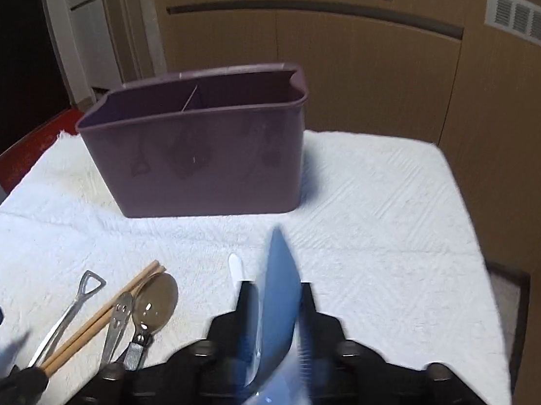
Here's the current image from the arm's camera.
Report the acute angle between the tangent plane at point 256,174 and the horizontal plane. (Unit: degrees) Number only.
90
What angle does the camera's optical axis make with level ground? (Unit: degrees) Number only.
44
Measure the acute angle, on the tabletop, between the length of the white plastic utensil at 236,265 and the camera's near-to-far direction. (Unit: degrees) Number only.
9
